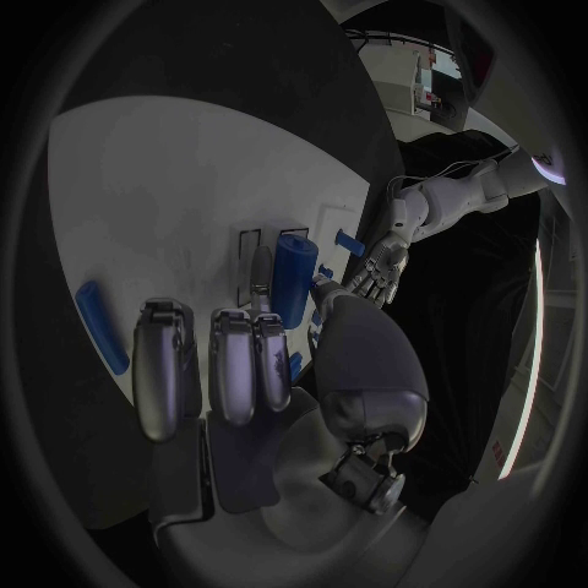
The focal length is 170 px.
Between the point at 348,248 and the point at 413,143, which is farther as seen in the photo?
the point at 413,143

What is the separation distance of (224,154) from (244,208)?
36mm

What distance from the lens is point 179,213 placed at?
3.22 inches

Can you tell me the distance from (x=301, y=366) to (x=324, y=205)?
1.094ft

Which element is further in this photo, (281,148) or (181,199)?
(281,148)

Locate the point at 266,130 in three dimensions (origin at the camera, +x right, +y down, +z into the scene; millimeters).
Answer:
(-17, -95, 98)

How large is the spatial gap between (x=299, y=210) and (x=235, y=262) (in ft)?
0.263

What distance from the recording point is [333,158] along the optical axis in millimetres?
168

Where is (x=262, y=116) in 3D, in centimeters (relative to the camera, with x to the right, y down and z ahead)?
(-1.9, -10.0, 9.1)

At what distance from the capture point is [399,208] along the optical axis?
33.7cm

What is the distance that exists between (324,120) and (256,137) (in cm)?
8.6

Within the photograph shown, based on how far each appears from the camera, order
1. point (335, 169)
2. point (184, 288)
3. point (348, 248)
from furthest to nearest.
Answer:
1. point (348, 248)
2. point (335, 169)
3. point (184, 288)

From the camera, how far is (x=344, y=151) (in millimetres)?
177

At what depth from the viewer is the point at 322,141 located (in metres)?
0.143

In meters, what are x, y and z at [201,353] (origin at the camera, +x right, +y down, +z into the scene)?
(-0.085, 0.046, 0.142)

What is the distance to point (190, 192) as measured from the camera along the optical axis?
0.268 feet

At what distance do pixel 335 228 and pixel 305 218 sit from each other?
0.232 ft

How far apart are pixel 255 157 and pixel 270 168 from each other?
16 millimetres

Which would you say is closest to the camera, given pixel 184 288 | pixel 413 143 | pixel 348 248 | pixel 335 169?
pixel 184 288

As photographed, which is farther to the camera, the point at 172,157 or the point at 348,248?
the point at 348,248

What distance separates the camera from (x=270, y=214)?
0.137 metres

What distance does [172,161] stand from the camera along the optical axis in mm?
65

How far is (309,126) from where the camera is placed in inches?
4.85
